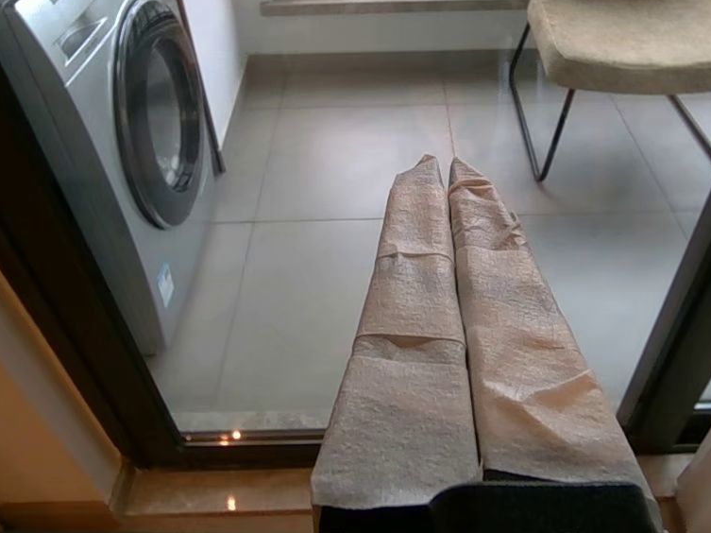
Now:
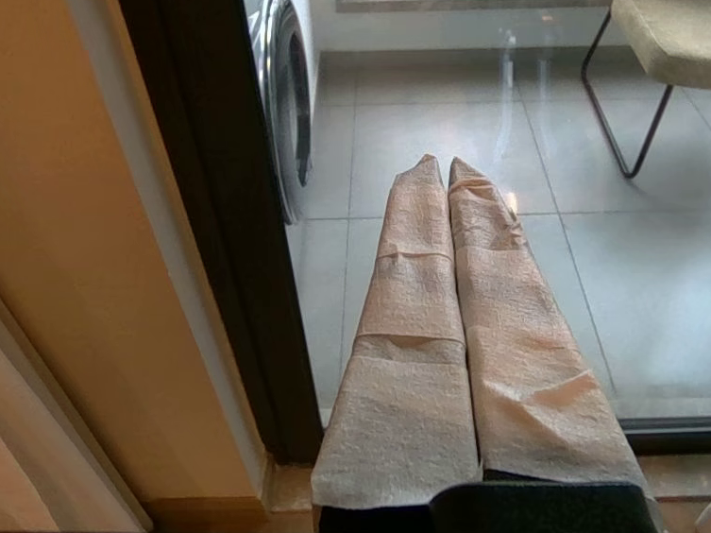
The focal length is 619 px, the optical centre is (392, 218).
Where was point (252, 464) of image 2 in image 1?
[98, 469]
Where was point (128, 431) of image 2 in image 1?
out of view
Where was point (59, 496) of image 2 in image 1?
out of view
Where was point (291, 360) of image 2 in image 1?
[124, 366]
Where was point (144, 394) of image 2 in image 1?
out of view
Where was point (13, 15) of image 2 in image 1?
out of view
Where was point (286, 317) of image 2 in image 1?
[106, 322]
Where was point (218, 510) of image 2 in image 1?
[72, 515]
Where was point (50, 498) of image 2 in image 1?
out of view
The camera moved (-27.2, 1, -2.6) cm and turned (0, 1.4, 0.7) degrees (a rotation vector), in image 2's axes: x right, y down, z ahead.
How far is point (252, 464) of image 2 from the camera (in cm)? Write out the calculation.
Match in image 1: (98, 469)
Lens distortion: small
With the camera's turn undone = (98, 469) rotated by (0, -1.4, -0.7) degrees = (82, 476)
Shift in x = 82 - 252 = -170 px
Pixels from centre = 82 - 392 = -310 px
Depth = (focal length × move right - pixels from centre × move ahead) / shift = (619 × (-27.2) - (-310) × (-2.6)) / (-170) = (-16836.8 - 806) / (-170) = -17642.8 / (-170) = 103.8 cm
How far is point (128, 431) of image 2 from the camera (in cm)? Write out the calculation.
Match in image 1: out of view, so can't triangulate
Depth by eye ≈ 90.3 cm
